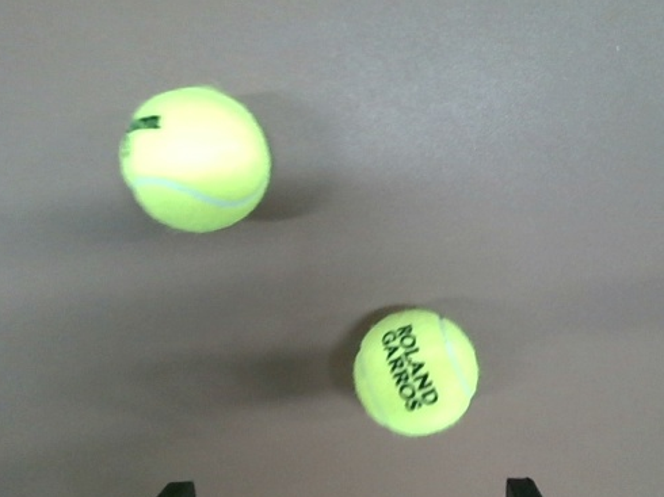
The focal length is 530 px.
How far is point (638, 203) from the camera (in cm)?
30.8
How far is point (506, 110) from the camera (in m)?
0.29
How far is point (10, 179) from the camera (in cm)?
27.7
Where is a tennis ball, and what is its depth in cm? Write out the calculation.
Pixel: (195, 161)
Endpoints: (162, 93), (228, 226)
Size in the image = sqrt((228 - 162)**2 + (226 - 93)**2) = 148 px
Physical size ~ 6.4 cm
Depth = focal length * physical size / size in the image = 530 * 6.4 / 148 = 22.9 cm
